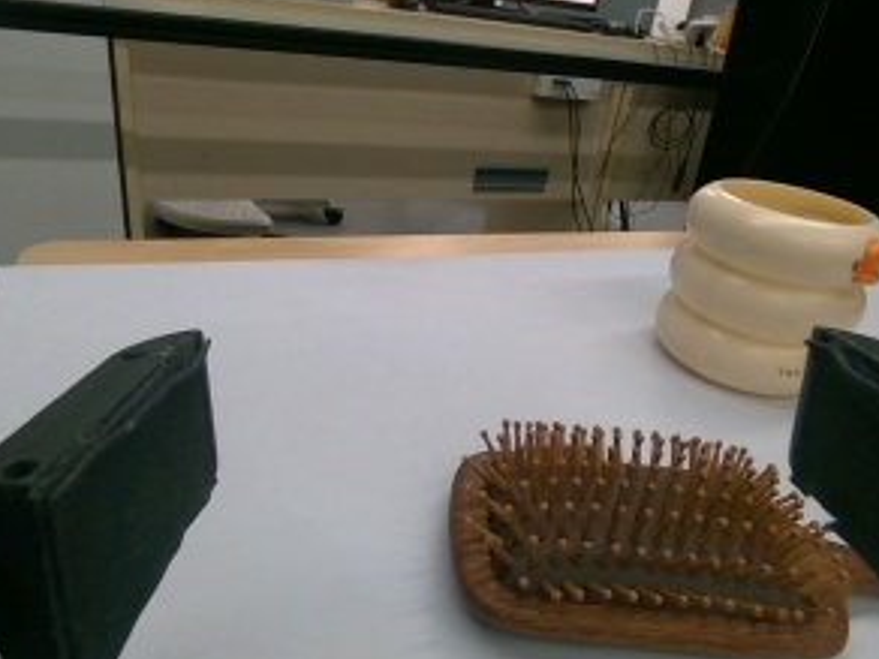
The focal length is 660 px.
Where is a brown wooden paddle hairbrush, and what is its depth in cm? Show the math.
Position in the image: (636, 561)
Edges: (452, 519), (832, 559)
Size in the image = √((832 - 452)² + (559 - 519)²) = 382 px
True size ≈ 12.8 cm
Depth = focal length · true size / size in the image = 660 · 12.8 / 382 = 22.1 cm
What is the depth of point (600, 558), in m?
0.204
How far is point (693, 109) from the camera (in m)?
1.755
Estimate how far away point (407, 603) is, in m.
0.210
